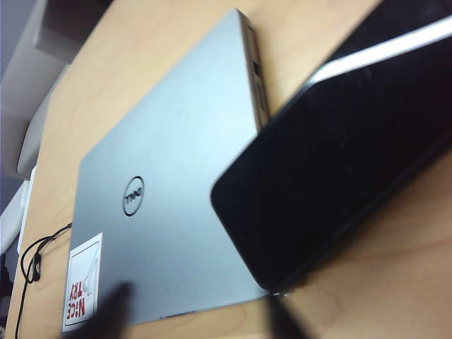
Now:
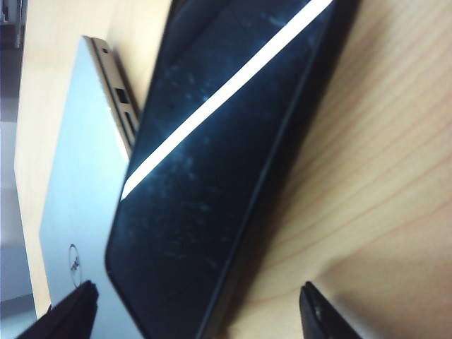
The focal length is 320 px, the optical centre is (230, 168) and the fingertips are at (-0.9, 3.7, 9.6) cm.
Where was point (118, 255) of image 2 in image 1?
[228, 188]
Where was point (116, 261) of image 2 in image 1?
[223, 192]
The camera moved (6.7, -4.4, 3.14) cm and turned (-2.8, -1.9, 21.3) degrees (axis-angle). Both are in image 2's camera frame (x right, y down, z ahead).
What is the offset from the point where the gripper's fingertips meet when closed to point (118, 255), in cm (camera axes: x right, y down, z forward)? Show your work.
In image 1: (228, 188)
Lens distortion: small
Corrected for the turn = (228, 188) rotated by (2.8, 1.9, -21.3) degrees = (243, 170)
Shift in x = 243 − 118 = 125 px
Pixels from centre = 243 − 230 = 13 px
Depth = (focal length × move right − pixels from centre × move ahead) ÷ shift = (320 × 6.7 − 13 × 3.14) ÷ 125 = (2144 − 40.82) ÷ 125 = 2103.18 ÷ 125 = 16.8 cm
Right of the camera = (x − centre x) × depth ÷ focal length = (118 − 230) × 16.8 ÷ 320 = -5.9 cm
Down from the camera = (y − centre y) × depth ÷ focal length = (255 − 168) × 16.8 ÷ 320 = 4.6 cm
From the fingertips = (right, down, depth) − fingertips = (-5.9, 4.6, 16.8) − (-0.9, 3.7, 9.6) = (-5.0, 0.9, 7.2) cm
Between the fingers? no
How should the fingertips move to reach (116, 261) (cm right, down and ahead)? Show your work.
In image 1: (223, 192)
Lens distortion: small
Corrected for the turn = (223, 192) rotated by (2.8, 1.9, -21.3) degrees = (240, 176)
Shift in x = 240 − 116 = 124 px
Pixels from centre = 240 − 230 = 10 px
Depth = (focal length × move right − pixels from centre × move ahead) ÷ shift = (320 × 6.7 − 10 × 3.14) ÷ 124 = (2144 − 31.4) ÷ 124 = 2112.6 ÷ 124 = 17.0 cm
Right of the camera = (x − centre x) × depth ÷ focal length = (116 − 230) × 17.0 ÷ 320 = -6.1 cm
Down from the camera = (y − centre y) × depth ÷ focal length = (261 − 168) × 17.0 ÷ 320 = 4.9 cm
From the fingertips = (right, down, depth) − fingertips = (-6.1, 4.9, 17.0) − (-0.9, 3.7, 9.6) = (-5.2, 1.2, 7.4) cm
Between the fingers? no
